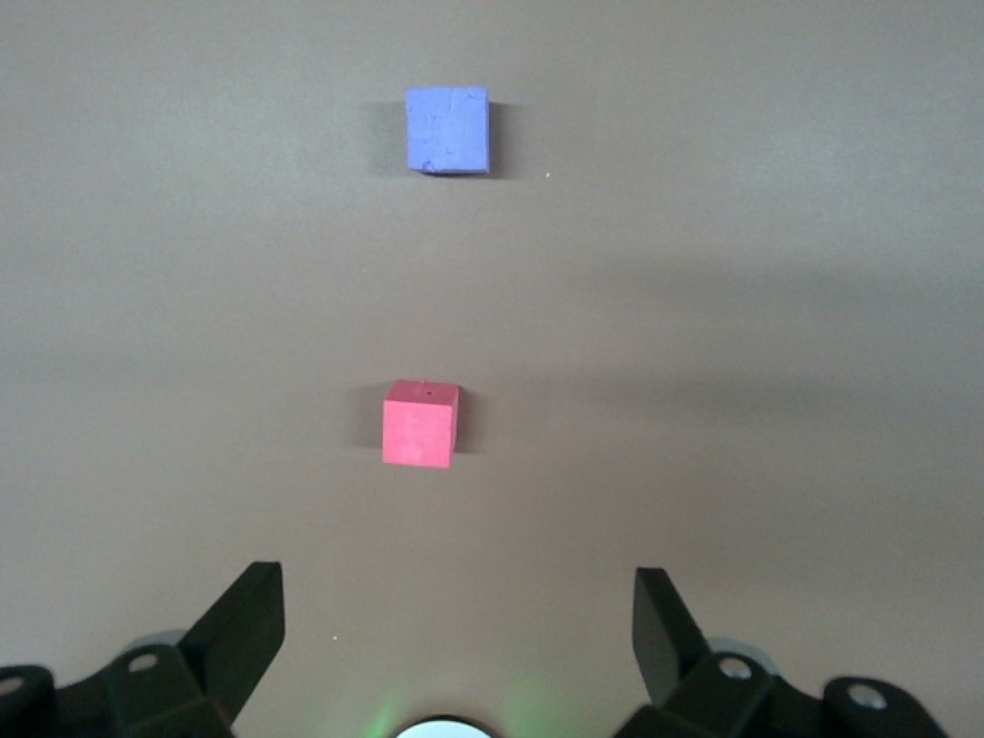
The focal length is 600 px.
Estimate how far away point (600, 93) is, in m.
0.49
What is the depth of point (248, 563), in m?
0.63
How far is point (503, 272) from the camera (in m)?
0.54
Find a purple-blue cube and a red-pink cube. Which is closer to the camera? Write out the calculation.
Purple-blue cube: pixel (448, 131), depth ≈ 45.0 cm
Red-pink cube: pixel (418, 422), depth ≈ 51.8 cm
Comparison: 45.0 < 51.8
Answer: purple-blue cube
